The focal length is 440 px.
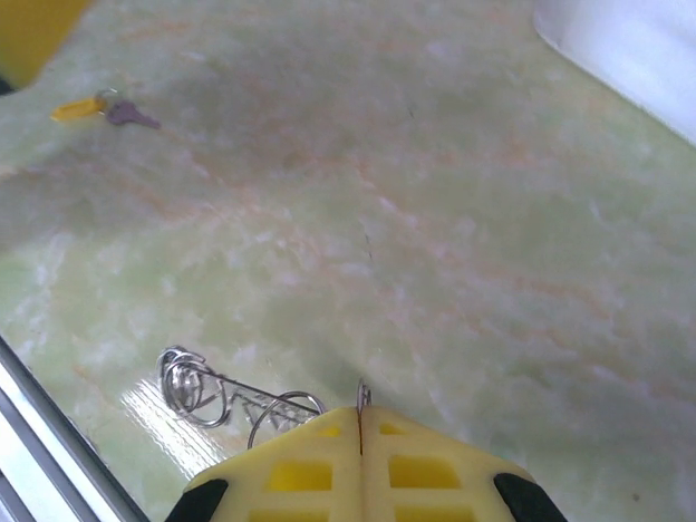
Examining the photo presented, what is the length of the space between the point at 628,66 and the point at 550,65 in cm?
5.7

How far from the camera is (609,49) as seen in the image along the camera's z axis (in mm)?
303

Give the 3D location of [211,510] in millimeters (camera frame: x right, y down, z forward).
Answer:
(-18, 33, 57)

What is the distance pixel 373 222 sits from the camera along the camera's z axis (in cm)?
31.4

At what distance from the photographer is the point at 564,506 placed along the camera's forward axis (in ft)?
0.789

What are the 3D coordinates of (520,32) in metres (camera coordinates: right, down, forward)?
(0.143, -0.189, 0.354)

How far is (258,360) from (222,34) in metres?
0.300

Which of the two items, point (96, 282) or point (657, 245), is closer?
point (657, 245)

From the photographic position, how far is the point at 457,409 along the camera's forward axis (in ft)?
0.869

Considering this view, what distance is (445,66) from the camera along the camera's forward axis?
0.352m

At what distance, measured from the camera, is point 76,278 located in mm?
331

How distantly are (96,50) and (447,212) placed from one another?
0.367 metres

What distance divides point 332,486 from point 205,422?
0.811ft

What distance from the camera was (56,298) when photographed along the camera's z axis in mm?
327

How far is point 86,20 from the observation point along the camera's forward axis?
427 millimetres

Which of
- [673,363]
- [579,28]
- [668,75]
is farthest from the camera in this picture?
[579,28]

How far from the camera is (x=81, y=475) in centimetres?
28.3

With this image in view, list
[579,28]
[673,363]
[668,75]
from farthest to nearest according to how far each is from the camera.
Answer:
1. [579,28]
2. [668,75]
3. [673,363]

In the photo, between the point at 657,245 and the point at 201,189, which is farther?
the point at 201,189

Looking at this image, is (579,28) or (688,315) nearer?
(688,315)

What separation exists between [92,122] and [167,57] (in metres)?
0.090

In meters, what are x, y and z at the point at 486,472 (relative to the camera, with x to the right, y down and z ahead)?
(0.021, 0.031, 0.064)

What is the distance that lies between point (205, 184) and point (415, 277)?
18.0 cm
